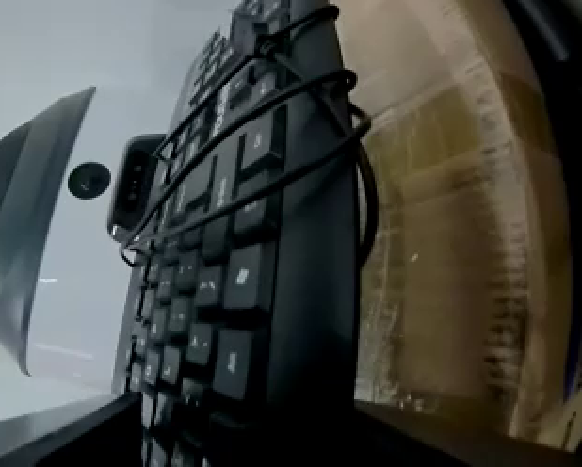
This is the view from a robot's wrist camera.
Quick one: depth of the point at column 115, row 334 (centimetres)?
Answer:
26.6 centimetres.
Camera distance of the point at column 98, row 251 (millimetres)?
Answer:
268 millimetres.
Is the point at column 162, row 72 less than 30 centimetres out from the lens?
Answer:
No.
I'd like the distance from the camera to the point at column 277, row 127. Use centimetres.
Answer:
11.4 centimetres.
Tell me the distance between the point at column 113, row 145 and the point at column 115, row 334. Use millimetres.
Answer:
236 millimetres.
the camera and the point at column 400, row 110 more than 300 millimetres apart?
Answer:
No.
